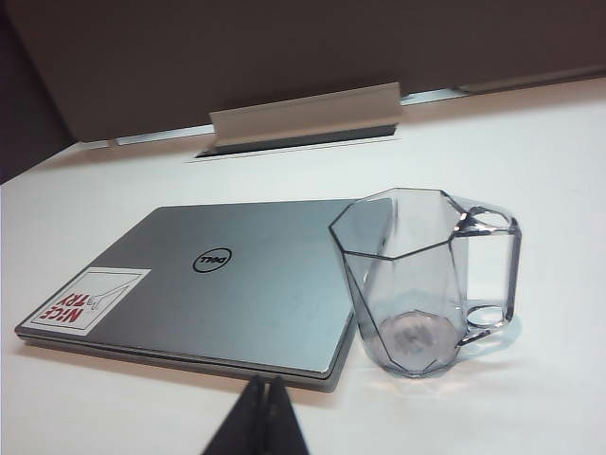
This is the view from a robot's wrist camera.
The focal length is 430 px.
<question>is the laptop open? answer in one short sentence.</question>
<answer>no, the laptop is closed.</answer>
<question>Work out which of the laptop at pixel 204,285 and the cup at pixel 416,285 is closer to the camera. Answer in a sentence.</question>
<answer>Of the laptop at pixel 204,285 and the cup at pixel 416,285, the one in front from the camera's view is the cup.</answer>
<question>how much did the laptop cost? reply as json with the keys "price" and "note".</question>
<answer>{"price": null, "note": "can't tell the price from a photo"}</answer>
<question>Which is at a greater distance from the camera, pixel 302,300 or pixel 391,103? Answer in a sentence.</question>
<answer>Between pixel 391,103 and pixel 302,300, the one that lies farther from the camera is pixel 391,103.</answer>
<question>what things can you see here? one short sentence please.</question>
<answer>there's a closed grey laptop with a sticker on it and a clear mug with a handle on a white surface.</answer>
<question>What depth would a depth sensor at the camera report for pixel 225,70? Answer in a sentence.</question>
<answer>The z-distance from the camera to pixel 225,70 is 0.816m.</answer>
